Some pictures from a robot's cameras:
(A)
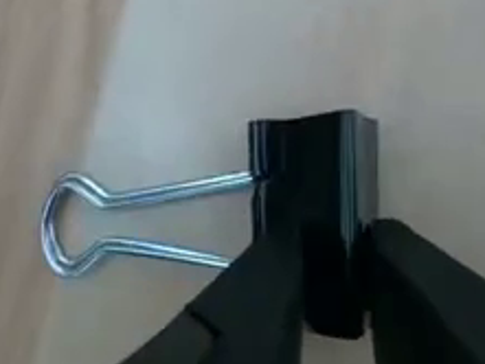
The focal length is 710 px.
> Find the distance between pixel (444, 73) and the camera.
107 millimetres
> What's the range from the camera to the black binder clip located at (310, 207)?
103 millimetres
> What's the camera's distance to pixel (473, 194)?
107 millimetres
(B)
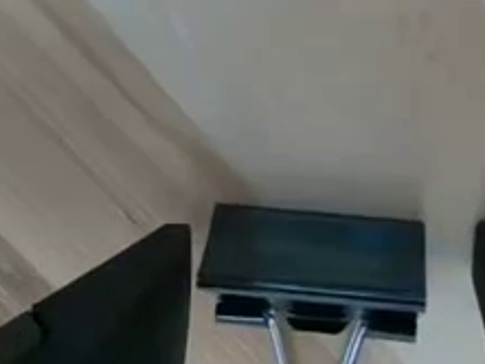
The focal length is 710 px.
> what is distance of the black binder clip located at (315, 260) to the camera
96 millimetres
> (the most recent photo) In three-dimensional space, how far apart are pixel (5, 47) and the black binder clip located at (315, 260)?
51 millimetres
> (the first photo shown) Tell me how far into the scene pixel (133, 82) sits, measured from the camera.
115 millimetres
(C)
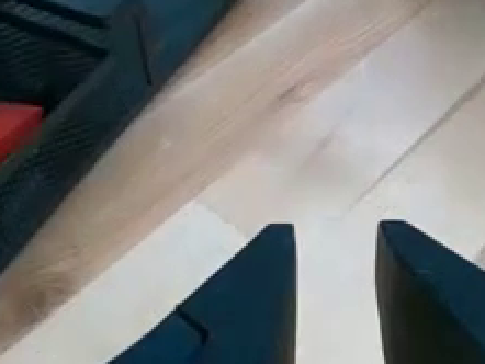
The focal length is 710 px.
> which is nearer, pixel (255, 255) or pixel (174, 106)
pixel (255, 255)
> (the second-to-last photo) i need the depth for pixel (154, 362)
86 millimetres
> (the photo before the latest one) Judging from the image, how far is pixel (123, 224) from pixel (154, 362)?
28 millimetres
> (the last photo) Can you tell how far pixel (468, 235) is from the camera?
243 millimetres
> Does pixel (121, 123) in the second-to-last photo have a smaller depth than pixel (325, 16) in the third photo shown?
yes
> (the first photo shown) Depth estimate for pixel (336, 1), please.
110 millimetres
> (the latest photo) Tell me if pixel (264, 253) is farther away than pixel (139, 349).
yes
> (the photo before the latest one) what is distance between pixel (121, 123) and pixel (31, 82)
14 millimetres
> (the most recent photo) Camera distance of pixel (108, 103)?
258 millimetres
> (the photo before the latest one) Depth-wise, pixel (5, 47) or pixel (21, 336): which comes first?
pixel (21, 336)
